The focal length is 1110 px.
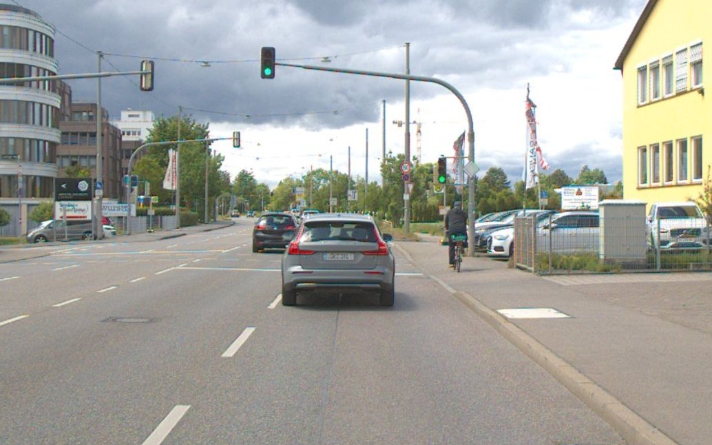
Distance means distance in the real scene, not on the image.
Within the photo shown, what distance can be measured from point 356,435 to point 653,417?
7.10ft

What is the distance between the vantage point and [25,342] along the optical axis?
13374 mm

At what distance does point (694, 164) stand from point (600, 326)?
29.6 m

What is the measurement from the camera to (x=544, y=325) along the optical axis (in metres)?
14.4

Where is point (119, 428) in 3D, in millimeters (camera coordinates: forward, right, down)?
(8173, -1730, 1433)

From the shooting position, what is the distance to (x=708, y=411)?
8209 millimetres

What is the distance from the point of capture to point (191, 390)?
9.88 metres

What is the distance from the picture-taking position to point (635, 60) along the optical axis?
4827 centimetres

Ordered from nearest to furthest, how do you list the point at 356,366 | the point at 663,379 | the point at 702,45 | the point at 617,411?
the point at 617,411 < the point at 663,379 < the point at 356,366 < the point at 702,45

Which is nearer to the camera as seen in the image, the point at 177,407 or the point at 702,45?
the point at 177,407

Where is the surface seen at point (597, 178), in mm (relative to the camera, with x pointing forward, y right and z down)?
(55098, 12022, -2120)

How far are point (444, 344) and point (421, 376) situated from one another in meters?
2.93

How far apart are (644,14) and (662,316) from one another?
33.0 m

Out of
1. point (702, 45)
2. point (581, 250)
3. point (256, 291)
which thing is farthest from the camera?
point (702, 45)

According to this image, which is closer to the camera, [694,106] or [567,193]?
[694,106]

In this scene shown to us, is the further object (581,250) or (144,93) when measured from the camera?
(144,93)

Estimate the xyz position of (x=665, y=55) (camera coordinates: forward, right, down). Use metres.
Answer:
(44.50, 12.46, -6.41)

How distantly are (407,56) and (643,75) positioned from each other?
18.0 meters

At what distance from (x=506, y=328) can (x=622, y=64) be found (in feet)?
124

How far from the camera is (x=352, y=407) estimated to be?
910 centimetres

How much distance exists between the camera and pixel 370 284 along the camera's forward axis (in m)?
17.0

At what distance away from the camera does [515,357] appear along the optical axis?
40.4 feet

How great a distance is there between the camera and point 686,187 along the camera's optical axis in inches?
1673
